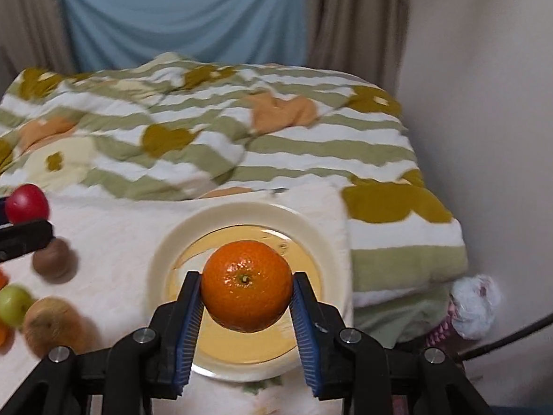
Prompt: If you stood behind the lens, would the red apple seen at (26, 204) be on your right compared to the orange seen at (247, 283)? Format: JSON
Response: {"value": "no"}

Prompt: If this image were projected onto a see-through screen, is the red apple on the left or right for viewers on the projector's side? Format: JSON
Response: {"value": "left"}

